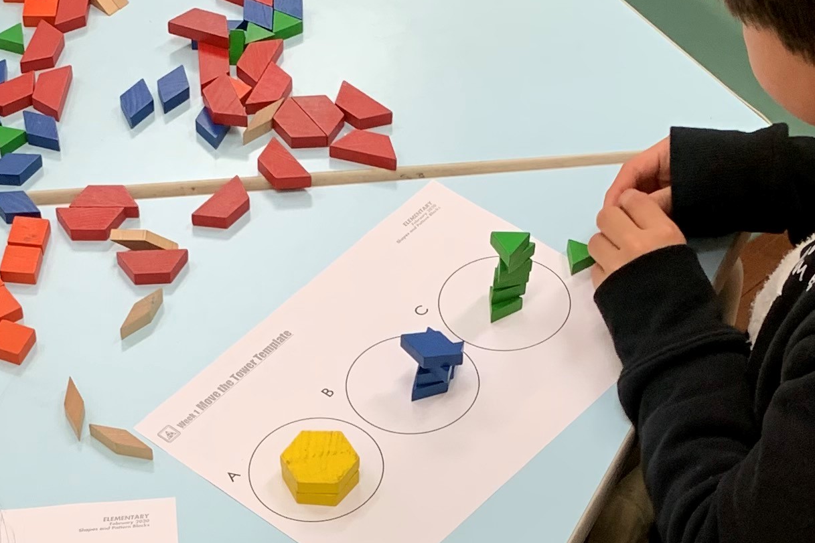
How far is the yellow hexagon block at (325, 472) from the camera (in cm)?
105.3
